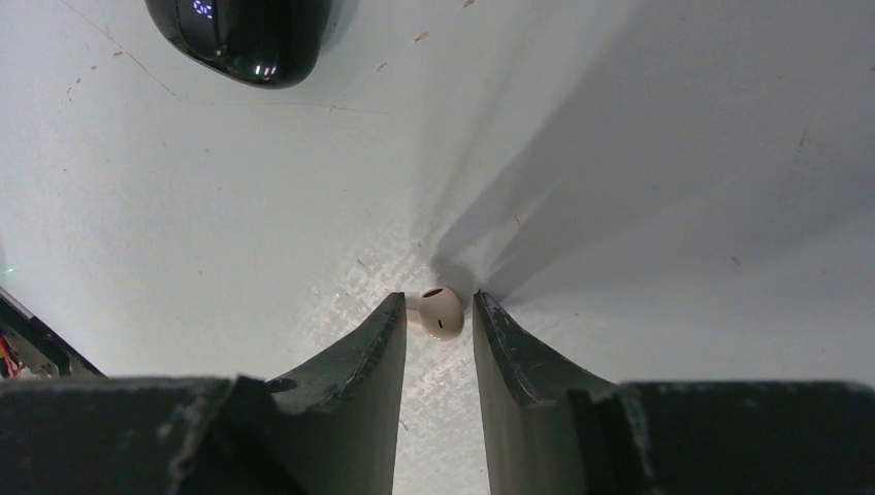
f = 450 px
1. What's the grasp width for the pale beige earbud? Roughly is fine.
2 centimetres
